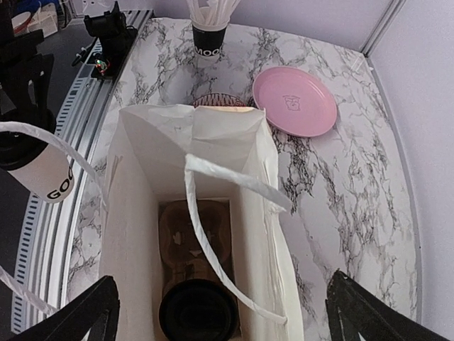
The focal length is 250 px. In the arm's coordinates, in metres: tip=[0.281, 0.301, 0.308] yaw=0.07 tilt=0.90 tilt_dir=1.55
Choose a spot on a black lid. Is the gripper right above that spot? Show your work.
Black lid: pixel (197, 312)
Going straight down, the gripper lands at: (204, 283)
Gap right in the picture ≈ -0.008 m
Gap up in the picture ≈ -0.032 m
Picture right, in the arm's axes = (cos(yaw), sin(yaw)) = (cos(0.07), sin(0.07)) = (0.998, 0.070)
Picture up, in the arm's axes = (-sin(yaw), cos(yaw)) = (-0.070, 0.998)
Move = gap right × picture right + gap up × picture up = -0.008 × (0.998, 0.070) + (-0.032) × (-0.070, 0.998) = (-0.006, -0.032) m
Goal = tip + move = (0.281, 0.301) + (-0.006, -0.032) = (0.275, 0.269) m
Length of the move = √((-0.006)² + (-0.032)²) = 0.033 m
Lined up (within 0.02 m)? 0.033 ≥ 0.02, so no
